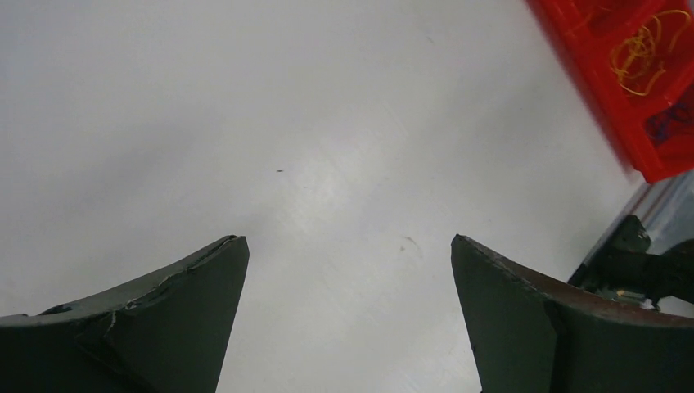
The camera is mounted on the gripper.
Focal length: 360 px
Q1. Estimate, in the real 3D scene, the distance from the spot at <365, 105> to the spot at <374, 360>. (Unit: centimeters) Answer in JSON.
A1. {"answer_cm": 32.1}

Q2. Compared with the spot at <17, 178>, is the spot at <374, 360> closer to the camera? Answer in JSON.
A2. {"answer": false}

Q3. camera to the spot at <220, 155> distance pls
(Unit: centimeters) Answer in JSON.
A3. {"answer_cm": 38.4}

